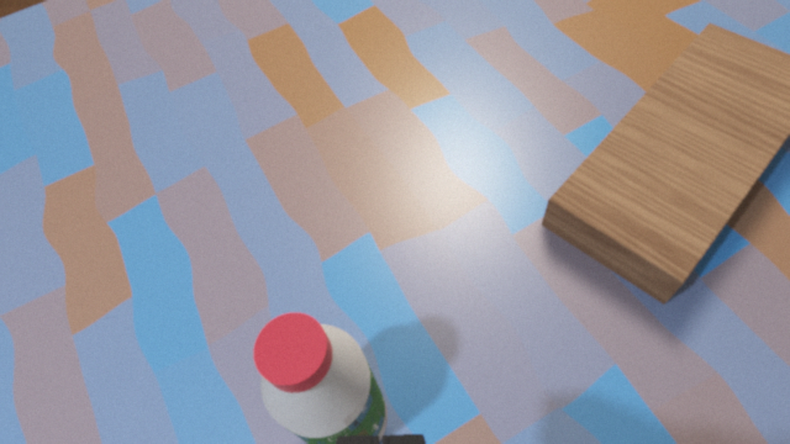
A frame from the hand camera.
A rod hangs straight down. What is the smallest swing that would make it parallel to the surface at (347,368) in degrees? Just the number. 24
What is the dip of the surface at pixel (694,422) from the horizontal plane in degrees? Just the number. 0
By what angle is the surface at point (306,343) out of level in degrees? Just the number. 0
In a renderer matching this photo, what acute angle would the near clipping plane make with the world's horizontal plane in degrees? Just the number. 32
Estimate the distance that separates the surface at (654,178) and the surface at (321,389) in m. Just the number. 0.271
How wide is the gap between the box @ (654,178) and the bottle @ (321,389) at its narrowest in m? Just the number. 0.167
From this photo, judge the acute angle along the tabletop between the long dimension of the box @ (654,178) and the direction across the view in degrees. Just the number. 47
